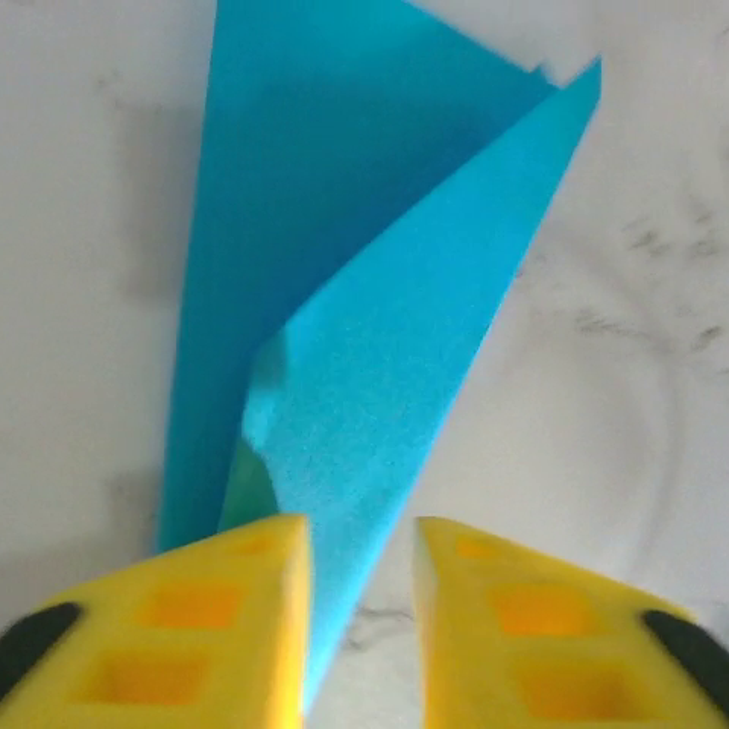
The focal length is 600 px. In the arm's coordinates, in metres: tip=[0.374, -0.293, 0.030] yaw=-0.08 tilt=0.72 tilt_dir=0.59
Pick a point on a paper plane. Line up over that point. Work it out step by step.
Paper plane: at (359, 304)
Spot straight below the gripper: (307, 513)
Error right in the image ≈ 0.011 m
Error up in the image ≈ 0.039 m
Image right, in the arm's axes = (cos(yaw), sin(yaw)) = (cos(-0.08), sin(-0.08)) = (0.997, -0.080)
Image up, in the arm's axes = (-sin(yaw), cos(yaw)) = (0.080, 0.997)
Move = error right × image right + error up × image up = 0.011 × (0.997, -0.080) + 0.039 × (0.080, 0.997) = (0.014, 0.038) m
New position = tip + move = (0.374, -0.293) + (0.014, 0.038) = (0.388, -0.255) m
Distance to move = √(0.014² + 0.038²) = 0.040 m
Lined up before the move (within 0.02 m)? 0.040 ≥ 0.02, so no
